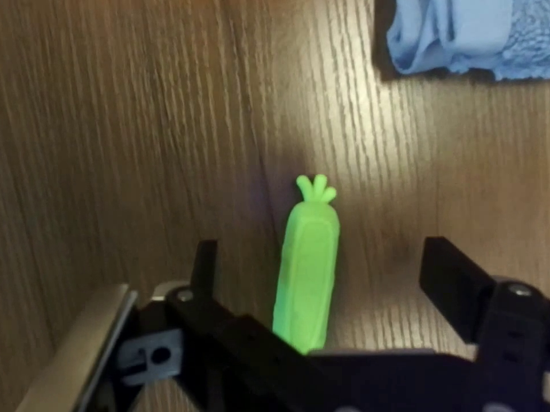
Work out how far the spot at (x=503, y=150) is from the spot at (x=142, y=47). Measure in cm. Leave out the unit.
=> 15.8
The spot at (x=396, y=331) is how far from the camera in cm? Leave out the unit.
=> 18.9
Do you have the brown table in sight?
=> Yes.
